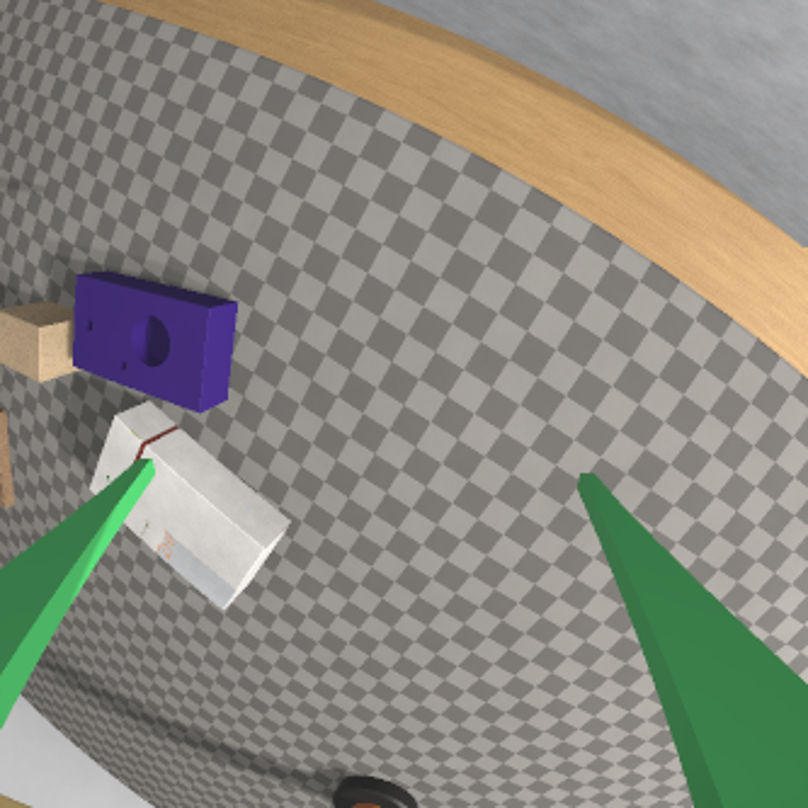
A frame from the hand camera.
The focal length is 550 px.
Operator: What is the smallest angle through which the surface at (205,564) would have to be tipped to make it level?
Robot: 0°
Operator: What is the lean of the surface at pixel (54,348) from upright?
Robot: 0°
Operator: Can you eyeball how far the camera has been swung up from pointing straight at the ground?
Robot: 22°
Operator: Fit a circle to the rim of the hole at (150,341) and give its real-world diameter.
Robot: 1.4 inches
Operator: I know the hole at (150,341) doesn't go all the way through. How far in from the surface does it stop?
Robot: 0.6 inches
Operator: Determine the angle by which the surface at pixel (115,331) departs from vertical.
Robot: 90°
